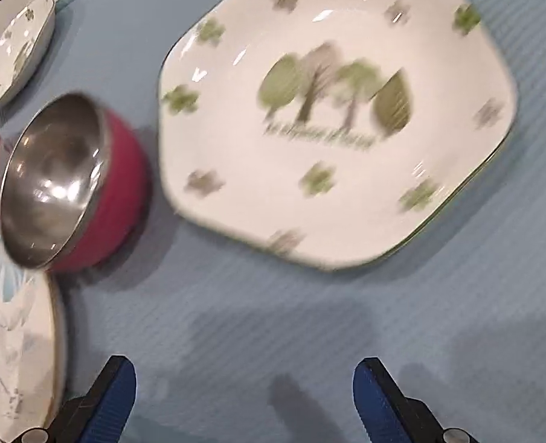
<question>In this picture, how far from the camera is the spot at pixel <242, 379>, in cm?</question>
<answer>Approximately 18cm.</answer>
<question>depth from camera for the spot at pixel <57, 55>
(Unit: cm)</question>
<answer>Approximately 35cm.</answer>
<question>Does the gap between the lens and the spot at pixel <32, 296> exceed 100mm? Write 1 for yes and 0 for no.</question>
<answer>1</answer>
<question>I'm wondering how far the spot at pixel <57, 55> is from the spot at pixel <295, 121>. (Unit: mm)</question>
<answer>Approximately 330mm.</answer>
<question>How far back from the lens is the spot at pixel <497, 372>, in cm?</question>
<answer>Approximately 14cm.</answer>
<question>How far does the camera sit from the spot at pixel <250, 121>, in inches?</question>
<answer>Approximately 8in.</answer>
